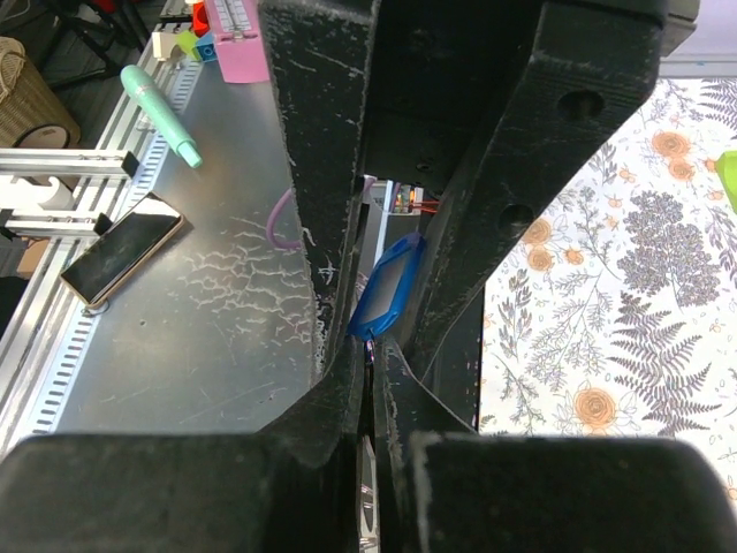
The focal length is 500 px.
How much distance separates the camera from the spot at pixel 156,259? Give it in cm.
65.3 cm from the camera.
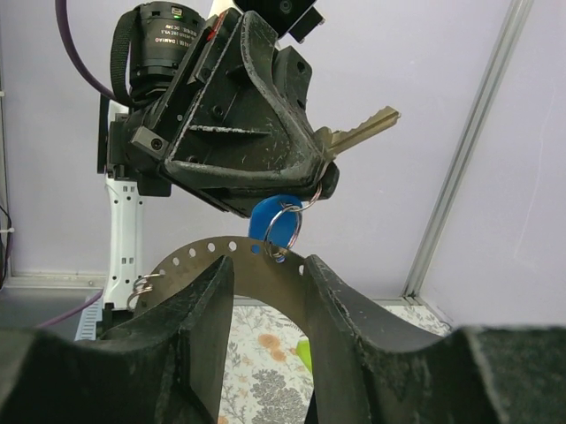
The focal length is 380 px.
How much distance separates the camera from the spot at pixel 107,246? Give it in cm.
82.1 cm from the camera.
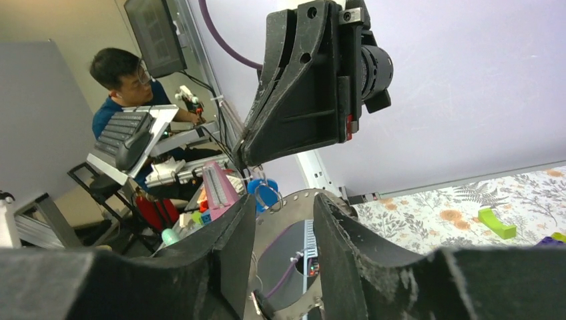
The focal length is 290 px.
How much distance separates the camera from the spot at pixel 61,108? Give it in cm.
209.3 cm from the camera.
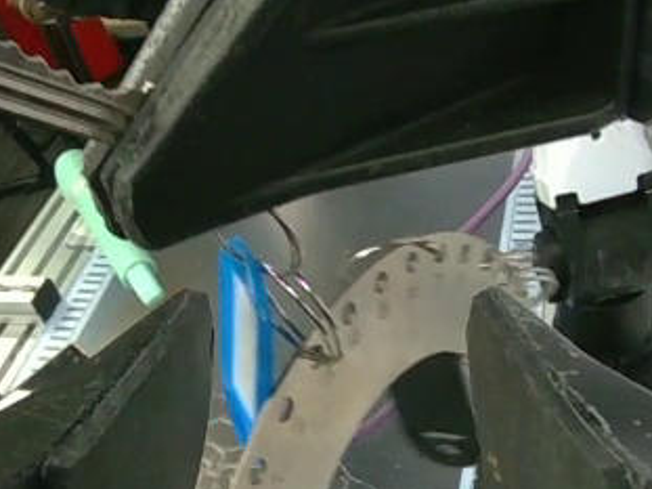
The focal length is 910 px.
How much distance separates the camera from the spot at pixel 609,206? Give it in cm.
51.1 cm from the camera.
